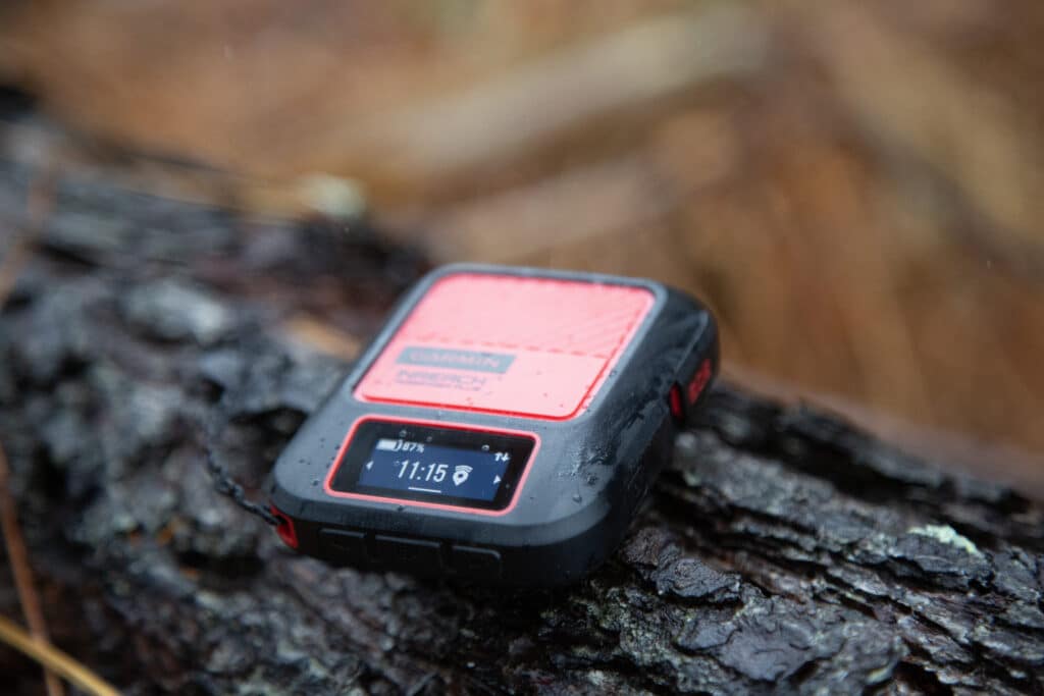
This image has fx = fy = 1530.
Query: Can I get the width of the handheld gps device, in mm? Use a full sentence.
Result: In reality, the handheld gps device is 63mm wide.
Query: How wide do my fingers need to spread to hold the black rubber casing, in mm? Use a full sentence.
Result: The estimated width of the black rubber casing is 61mm.
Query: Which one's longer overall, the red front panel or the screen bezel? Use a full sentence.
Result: In reality, between the red front panel and the screen bezel, the bigger object is the red front panel.
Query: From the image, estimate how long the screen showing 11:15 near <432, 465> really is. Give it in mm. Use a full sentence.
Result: Taking its longest dimension, the screen showing 11:15 near <432, 465> measures about 34mm.
